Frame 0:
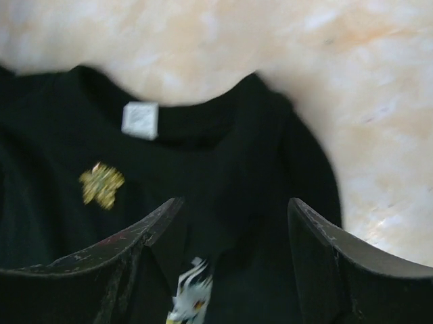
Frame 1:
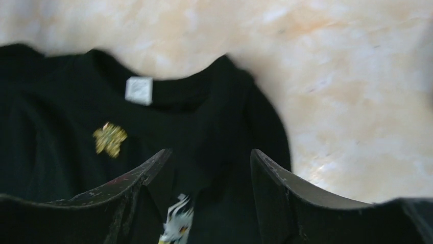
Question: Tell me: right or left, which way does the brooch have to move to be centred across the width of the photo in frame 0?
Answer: Right.

